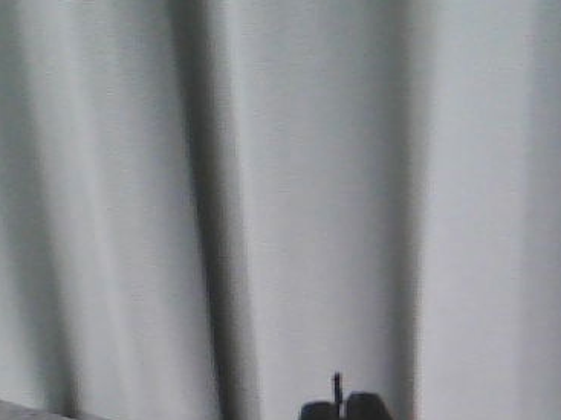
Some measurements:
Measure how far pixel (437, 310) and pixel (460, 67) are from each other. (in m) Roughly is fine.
0.15 metres
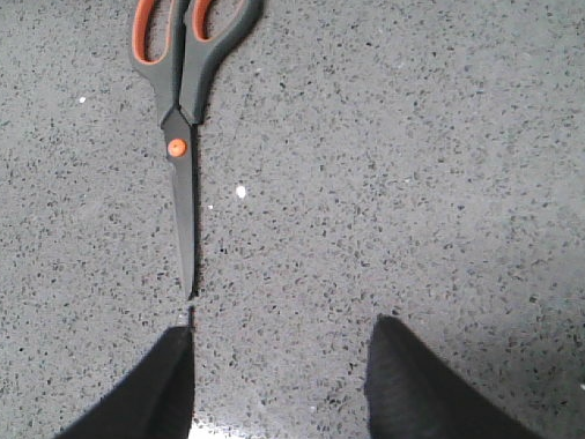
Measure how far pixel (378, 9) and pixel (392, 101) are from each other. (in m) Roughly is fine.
0.06 metres
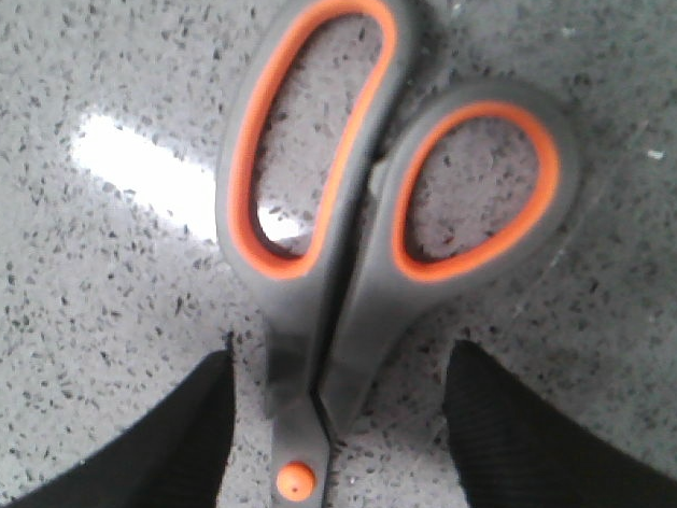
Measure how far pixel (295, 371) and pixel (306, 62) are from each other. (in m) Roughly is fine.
0.07 metres
